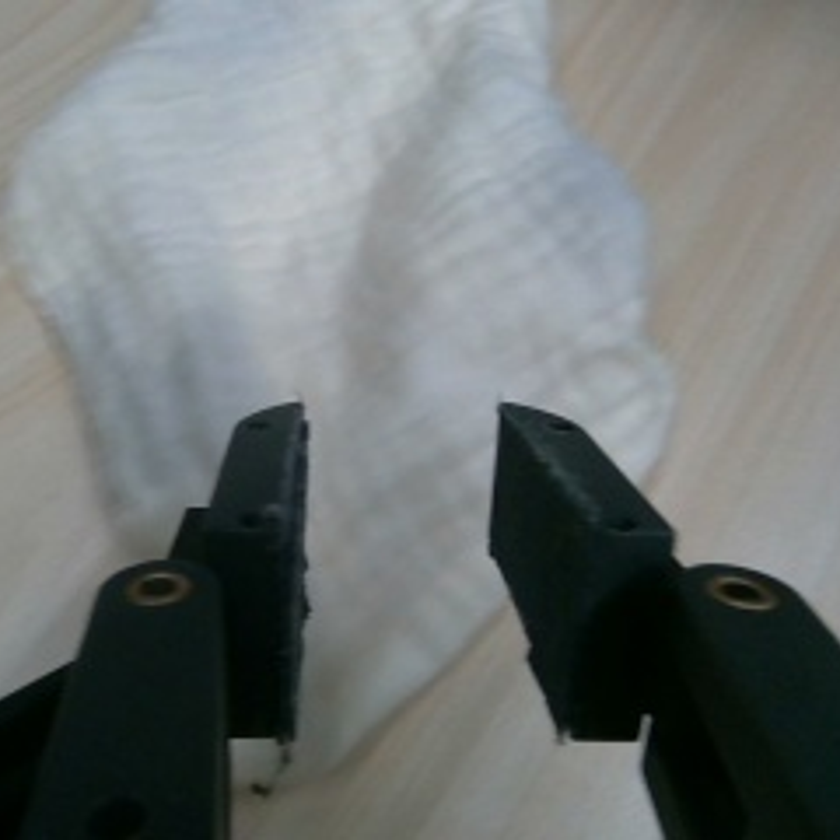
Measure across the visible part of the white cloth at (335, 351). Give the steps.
Physical size ≈ 14.3 cm
Edge pixels: (89, 437), (641, 245)
Size in pixels = sqrt((641 - 89)^2 + (437 - 245)^2) = 584 px
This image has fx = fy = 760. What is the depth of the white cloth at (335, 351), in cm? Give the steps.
Distance = focal length * physical size / size in pixels = 760 * 14.3 / 584 = 18.6 cm
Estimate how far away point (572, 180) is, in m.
0.204
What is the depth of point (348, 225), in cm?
19.2
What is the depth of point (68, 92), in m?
0.210
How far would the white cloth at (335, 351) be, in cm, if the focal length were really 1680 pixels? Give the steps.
Distance = focal length * physical size / size in pixels = 1680 * 14.3 / 584 = 41.1 cm
